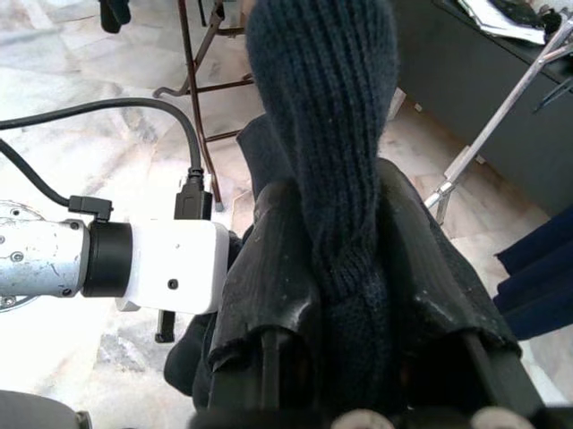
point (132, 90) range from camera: 130.6 cm
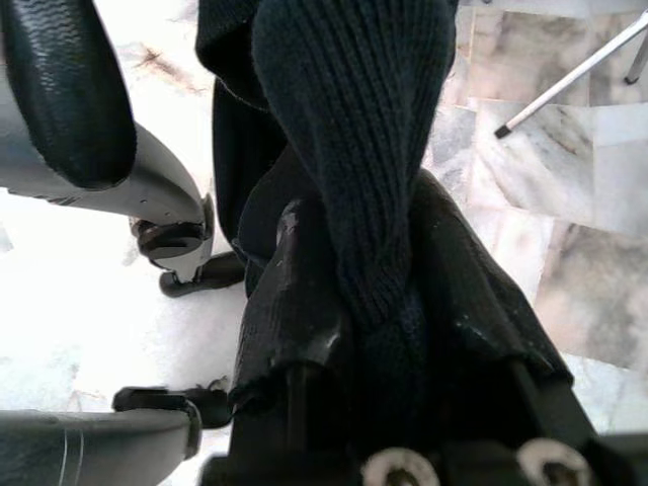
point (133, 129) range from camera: 17.8 cm
